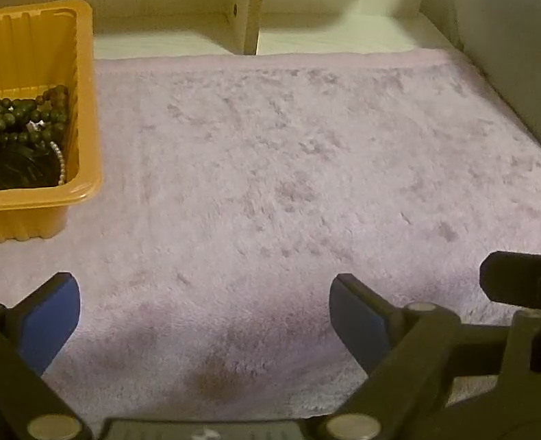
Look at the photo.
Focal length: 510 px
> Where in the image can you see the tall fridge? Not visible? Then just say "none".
none
> Is the pink fluffy cloth @ (287, 169) nearer than 55 centimeters to the camera or not? Answer yes or no. Not visible? Then just say "none".
Yes
> Tell me how far into the scene pixel (186, 242) sits, measured from the camera.
30.0 centimeters
> Is pixel (274, 153) nearer the camera than pixel (507, 27), or is it the reverse?
Pixel (274, 153)
